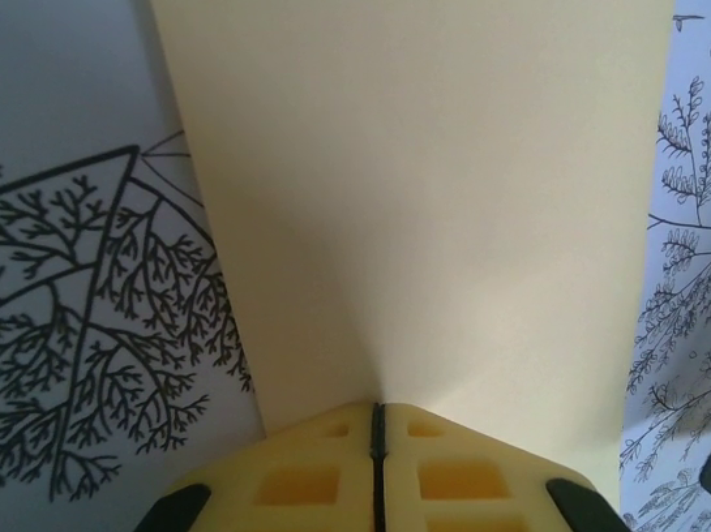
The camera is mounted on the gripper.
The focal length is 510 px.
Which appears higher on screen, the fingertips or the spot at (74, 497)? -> the fingertips
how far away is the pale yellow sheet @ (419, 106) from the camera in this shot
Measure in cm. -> approximately 8 centimeters
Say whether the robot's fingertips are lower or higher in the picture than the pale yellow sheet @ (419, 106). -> lower
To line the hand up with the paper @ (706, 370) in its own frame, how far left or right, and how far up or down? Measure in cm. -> 12 centimeters right, 5 centimeters down
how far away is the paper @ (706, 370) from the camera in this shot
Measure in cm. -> approximately 18 centimeters
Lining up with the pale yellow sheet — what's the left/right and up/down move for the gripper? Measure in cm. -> 1 centimeter right and 6 centimeters up
